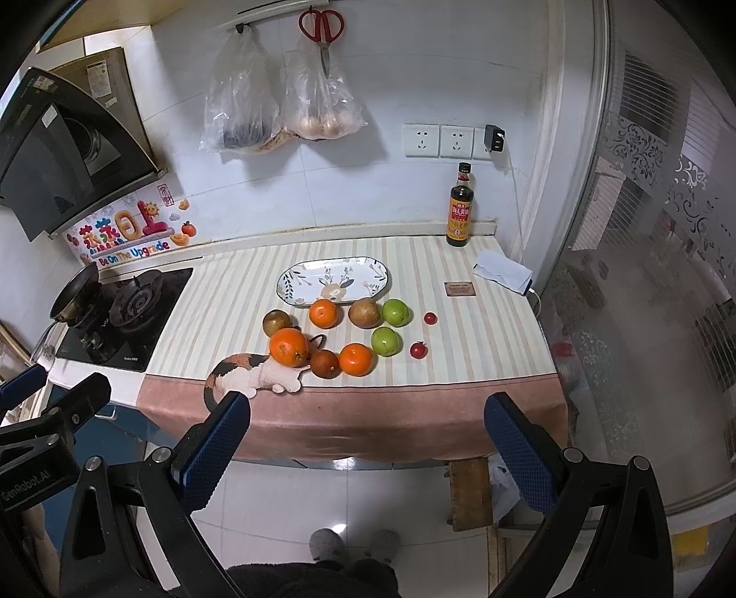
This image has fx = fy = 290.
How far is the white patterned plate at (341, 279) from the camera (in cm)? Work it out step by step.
Actual size ≈ 27.8 cm
Edges: (276, 285), (387, 276)
Size in pixels = √((387 − 276)² + (285 − 276)²) = 111 px
Distance = focal length × actual size / size in pixels = 290 × 27.8 / 111 = 72.6 cm
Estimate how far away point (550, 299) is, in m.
0.713
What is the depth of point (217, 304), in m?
0.706
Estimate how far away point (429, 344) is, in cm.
57.7
